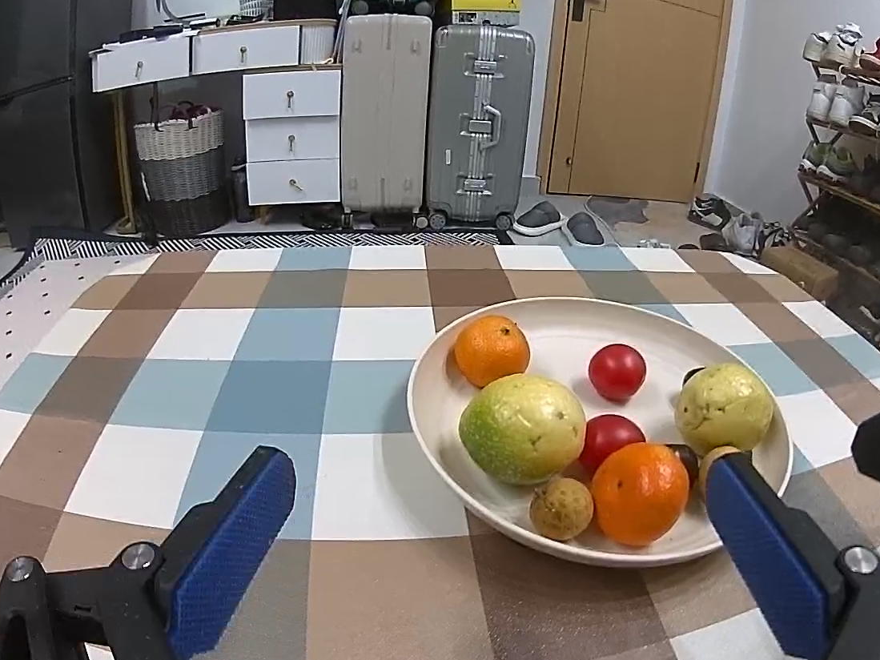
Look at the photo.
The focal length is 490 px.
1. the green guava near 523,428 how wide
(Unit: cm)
5cm
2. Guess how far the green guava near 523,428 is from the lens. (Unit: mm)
185mm
